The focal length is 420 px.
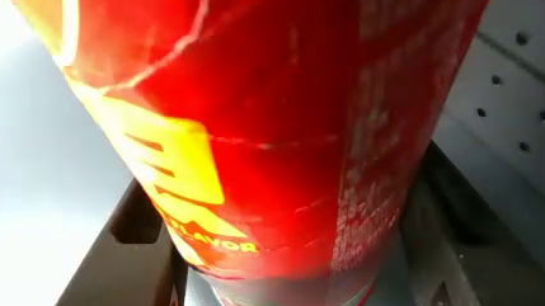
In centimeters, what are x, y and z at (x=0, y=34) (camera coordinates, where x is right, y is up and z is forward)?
(-24.2, 10.5, 35.6)

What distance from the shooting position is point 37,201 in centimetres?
25.8

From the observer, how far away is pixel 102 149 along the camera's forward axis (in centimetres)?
27.2

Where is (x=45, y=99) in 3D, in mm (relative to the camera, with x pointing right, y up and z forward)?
(-172, 40, 306)

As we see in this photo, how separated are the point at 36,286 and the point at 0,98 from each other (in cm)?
16.6

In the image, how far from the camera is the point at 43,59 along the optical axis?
0.330 m

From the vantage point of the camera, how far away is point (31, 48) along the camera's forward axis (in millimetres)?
339

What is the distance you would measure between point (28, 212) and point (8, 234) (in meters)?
0.016

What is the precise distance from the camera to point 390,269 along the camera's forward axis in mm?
204

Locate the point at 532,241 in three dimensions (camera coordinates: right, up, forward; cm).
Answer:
(12.6, -4.3, 20.6)

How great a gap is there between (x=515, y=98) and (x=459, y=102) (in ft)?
0.112

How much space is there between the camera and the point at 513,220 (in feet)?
0.698

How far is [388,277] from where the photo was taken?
0.203 meters

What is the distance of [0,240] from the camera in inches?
9.70

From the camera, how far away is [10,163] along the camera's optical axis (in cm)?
27.8

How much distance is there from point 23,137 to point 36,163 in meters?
0.028
